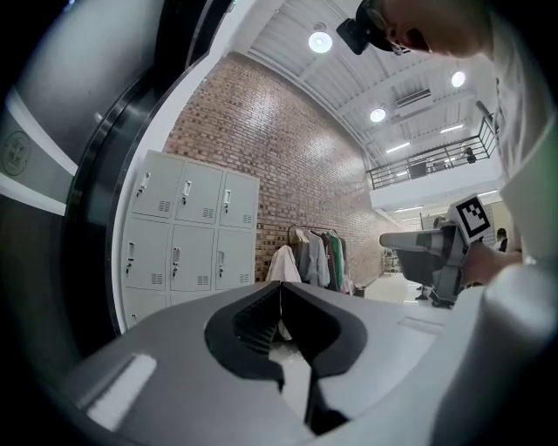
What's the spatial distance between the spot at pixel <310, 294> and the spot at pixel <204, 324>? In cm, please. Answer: About 6.7 cm.
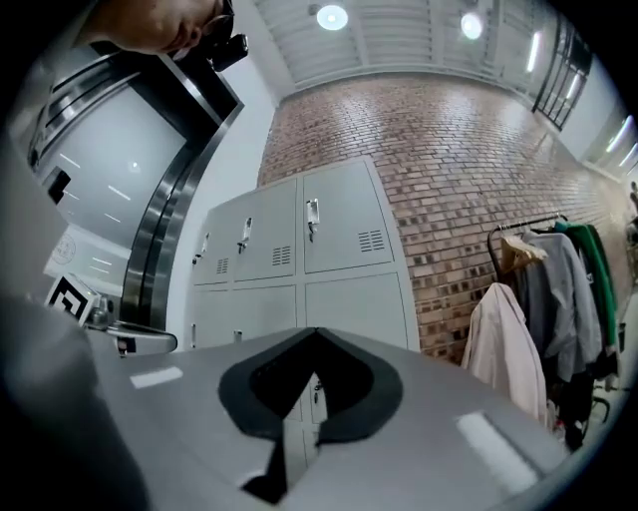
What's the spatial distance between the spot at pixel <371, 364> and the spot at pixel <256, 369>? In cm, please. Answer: About 5.1 cm.
